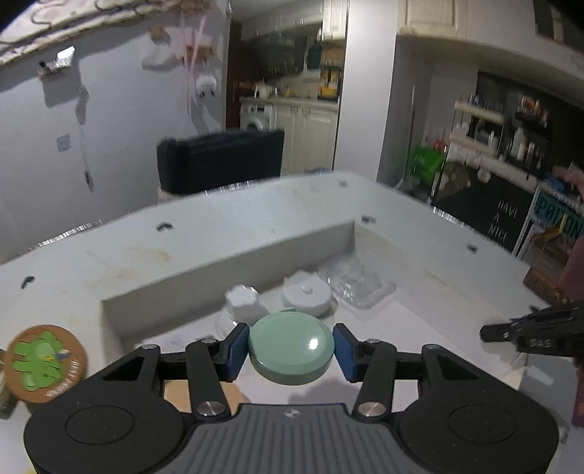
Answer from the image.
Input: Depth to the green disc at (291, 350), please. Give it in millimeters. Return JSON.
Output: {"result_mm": 127}
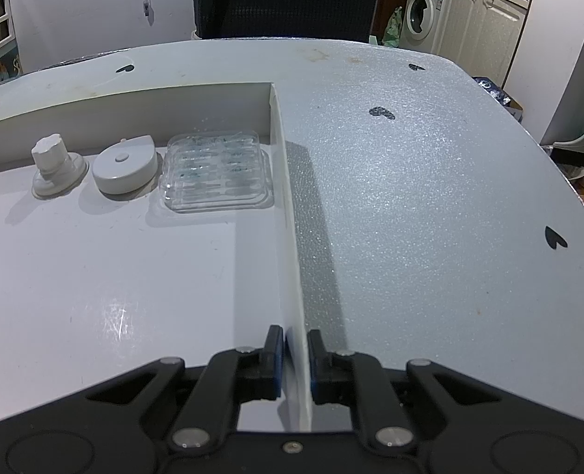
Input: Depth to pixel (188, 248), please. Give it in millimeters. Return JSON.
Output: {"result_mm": 202}
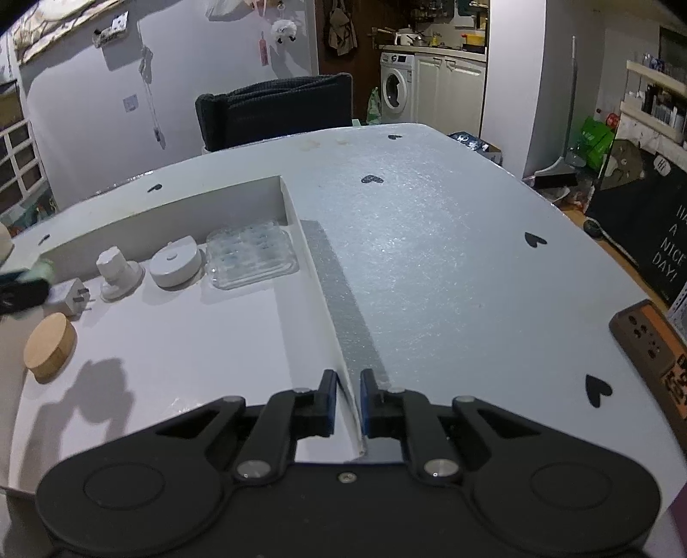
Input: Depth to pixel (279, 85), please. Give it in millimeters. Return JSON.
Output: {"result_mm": 608}
